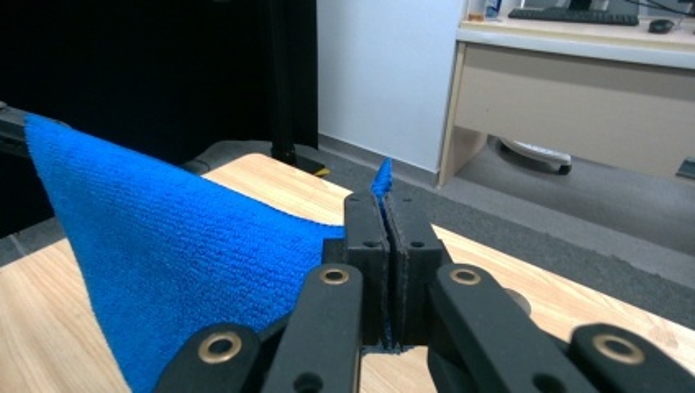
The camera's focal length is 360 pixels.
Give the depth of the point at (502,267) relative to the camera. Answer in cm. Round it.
Close to 47 cm.
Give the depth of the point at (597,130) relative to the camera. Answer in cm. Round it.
Close to 123 cm.
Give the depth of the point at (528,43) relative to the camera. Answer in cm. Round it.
Close to 123 cm.
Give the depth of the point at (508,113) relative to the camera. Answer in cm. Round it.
Close to 140 cm.
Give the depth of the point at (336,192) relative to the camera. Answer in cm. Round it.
Close to 62 cm.
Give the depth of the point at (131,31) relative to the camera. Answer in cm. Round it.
Close to 132 cm.
